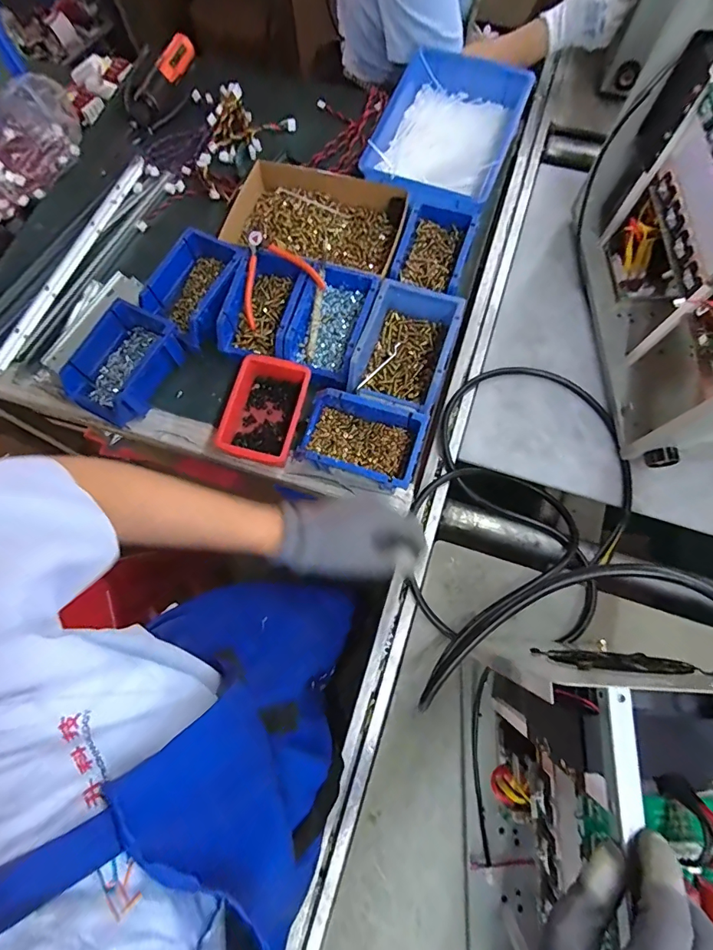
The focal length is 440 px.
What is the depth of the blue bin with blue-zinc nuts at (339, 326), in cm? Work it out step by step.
Endpoints: (355, 271), (316, 382)
Real span: about 17.4 cm
Span in pixels = sqrt((355 - 316)^2 + (382 - 271)^2) = 118 px
Depth = focal length * real span / span in pixels = 440 * 17.4 / 118 = 64.9 cm
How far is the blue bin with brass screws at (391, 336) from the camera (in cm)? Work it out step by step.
Endpoints: (418, 288), (388, 397)
Real span: about 16.2 cm
Span in pixels = sqrt((418 - 388)^2 + (397 - 288)^2) = 113 px
Depth = focal length * real span / span in pixels = 440 * 16.2 / 113 = 63.1 cm
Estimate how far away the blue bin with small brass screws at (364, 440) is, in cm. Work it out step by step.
Endpoints: (309, 419), (420, 456)
Real span: about 16.1 cm
Span in pixels = sqrt((420 - 309)^2 + (456 - 419)^2) = 117 px
Depth = focal length * real span / span in pixels = 440 * 16.1 / 117 = 60.5 cm
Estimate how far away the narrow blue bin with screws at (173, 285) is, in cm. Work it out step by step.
Endpoints: (231, 245), (188, 348)
Real span: about 17.2 cm
Span in pixels = sqrt((231 - 188)^2 + (348 - 245)^2) = 112 px
Depth = focal length * real span / span in pixels = 440 * 17.2 / 112 = 67.6 cm
